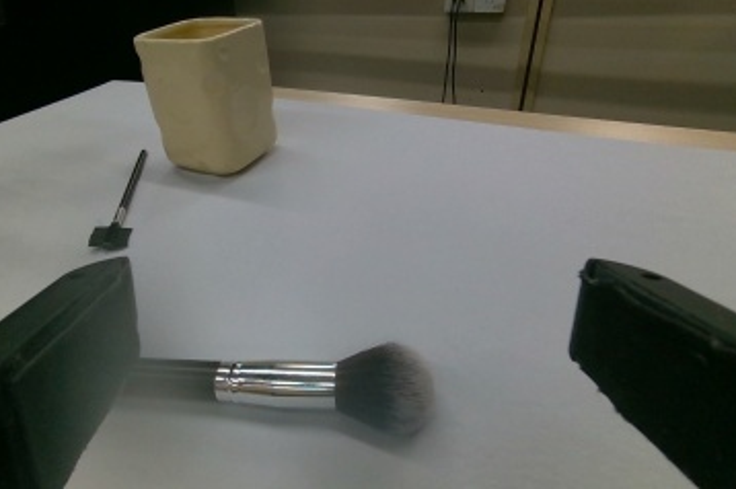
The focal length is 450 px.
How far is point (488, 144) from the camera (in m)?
0.382
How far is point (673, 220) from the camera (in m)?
0.272
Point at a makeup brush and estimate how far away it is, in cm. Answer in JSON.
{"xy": [375, 385], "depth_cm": 16.9}
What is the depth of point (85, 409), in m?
0.072
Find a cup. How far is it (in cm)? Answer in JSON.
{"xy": [202, 54], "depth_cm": 30.9}
